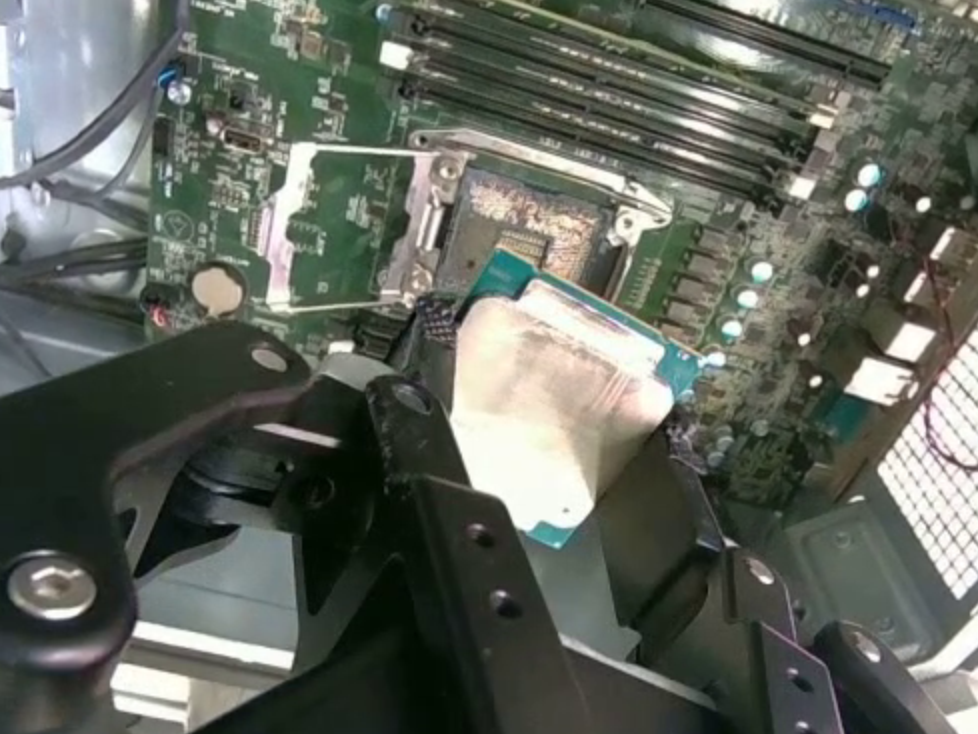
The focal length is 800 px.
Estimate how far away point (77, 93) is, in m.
0.293
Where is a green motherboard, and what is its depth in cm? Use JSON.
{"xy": [727, 155], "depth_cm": 28.8}
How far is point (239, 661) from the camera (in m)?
0.233
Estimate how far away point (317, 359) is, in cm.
34.2
